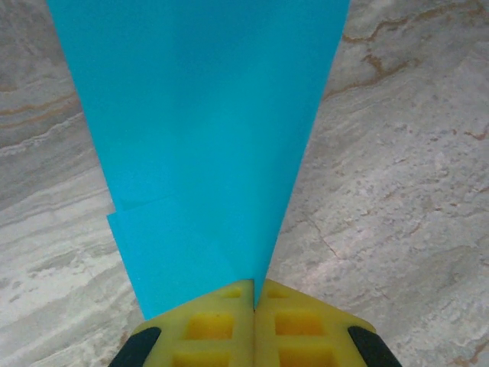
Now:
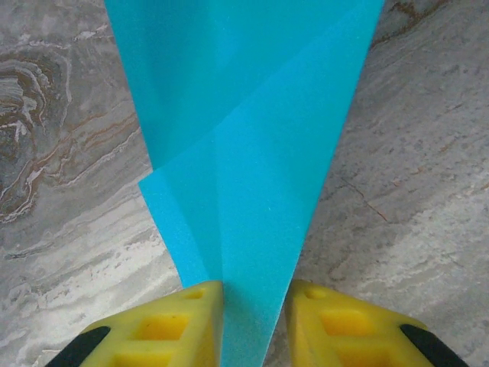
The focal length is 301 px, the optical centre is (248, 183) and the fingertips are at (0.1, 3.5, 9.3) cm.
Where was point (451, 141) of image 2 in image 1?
[393, 190]
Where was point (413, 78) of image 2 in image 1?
[373, 128]
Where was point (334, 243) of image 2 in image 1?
[289, 276]
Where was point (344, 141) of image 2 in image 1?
[310, 177]
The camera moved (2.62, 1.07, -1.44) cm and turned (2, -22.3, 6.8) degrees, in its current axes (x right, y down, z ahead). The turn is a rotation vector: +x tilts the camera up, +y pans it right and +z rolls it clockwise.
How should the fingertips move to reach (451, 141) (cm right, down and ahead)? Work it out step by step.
In image 1: (393, 190)
Lens distortion: small
With the camera's turn undone = (393, 190) rotated by (-2, 22.3, -6.8) degrees = (583, 173)
Shift in x = 583 − 451 = 132 px
Pixels from centre = 583 − 248 = 335 px
Depth = (focal length × move right − pixels from centre × move ahead) / shift = (301 × 2.62 − 335 × (-1.44)) / 132 = (788.62 − (-482.4)) / 132 = 1271.02 / 132 = 9.6 cm
Right of the camera = (x − centre x) × depth / focal length = (451 − 248) × 9.6 / 301 = 6.5 cm
Down from the camera = (y − centre y) × depth / focal length = (141 − 183) × 9.6 / 301 = -1.3 cm
Offset = (right, down, depth) − fingertips = (6.5, -1.3, 9.6) − (0.1, 3.5, 9.3) = (6.4, -4.8, 0.3) cm
If I closed now, would that point be between the fingertips? no
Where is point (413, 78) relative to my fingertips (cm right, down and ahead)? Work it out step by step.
In image 1: (373, 128)
Lens distortion: small
With the camera's turn undone = (373, 128) rotated by (-2, 22.3, -6.8) degrees = (535, 98)
Shift in x = 535 − 413 = 122 px
Pixels from centre = 535 − 248 = 287 px
Depth = (focal length × move right − pixels from centre × move ahead) / shift = (301 × 2.62 − 287 × (-1.44)) / 122 = (788.62 − (-413.28)) / 122 = 1201.9 / 122 = 9.9 cm
Right of the camera = (x − centre x) × depth / focal length = (413 − 248) × 9.9 / 301 = 5.4 cm
Down from the camera = (y − centre y) × depth / focal length = (78 − 183) × 9.9 / 301 = -3.5 cm
Offset = (right, down, depth) − fingertips = (5.4, -3.5, 9.9) − (0.1, 3.5, 9.3) = (5.3, -7.0, 0.6) cm
If I closed now, would that point be between the fingertips? no
